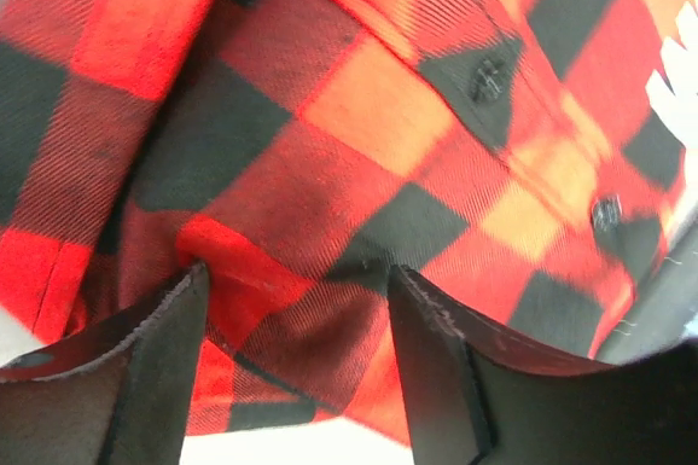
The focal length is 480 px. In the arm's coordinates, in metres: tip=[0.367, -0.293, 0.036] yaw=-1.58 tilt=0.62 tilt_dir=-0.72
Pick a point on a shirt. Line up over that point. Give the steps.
Shirt: pixel (438, 97)
Where the gripper would land: (302, 269)
Offset right in the image: about 0.039 m
Offset up in the image: about 0.053 m
Image right, in the arm's axes = (cos(yaw), sin(yaw)) = (cos(-1.58), sin(-1.58)) = (-0.009, -1.000)
Image up, in the arm's axes = (-sin(yaw), cos(yaw)) = (1.000, -0.009)
Move = offset right * image right + offset up * image up = 0.039 * (-0.009, -1.000) + 0.053 * (1.000, -0.009) = (0.053, -0.039) m
New position = tip + move = (0.367, -0.293) + (0.053, -0.039) = (0.420, -0.332) m
Length of the move = sqrt(0.053^2 + (-0.039)^2) = 0.066 m
Lined up to begin with (within 0.02 m)? 0.066 >= 0.02, so no
